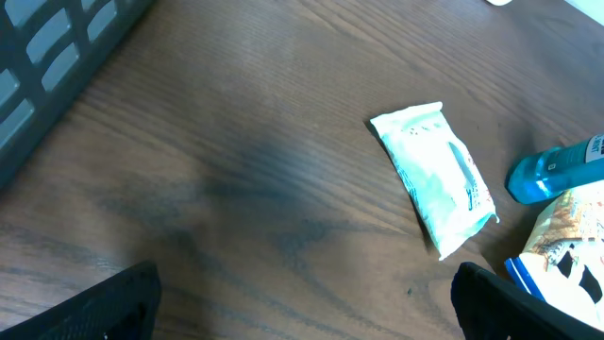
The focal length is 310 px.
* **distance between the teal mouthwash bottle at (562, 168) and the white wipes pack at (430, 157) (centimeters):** 14.1
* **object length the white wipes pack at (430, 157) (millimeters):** 115
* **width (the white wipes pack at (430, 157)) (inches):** 2.3
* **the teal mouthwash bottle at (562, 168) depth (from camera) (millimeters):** 277
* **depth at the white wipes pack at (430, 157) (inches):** 9.5
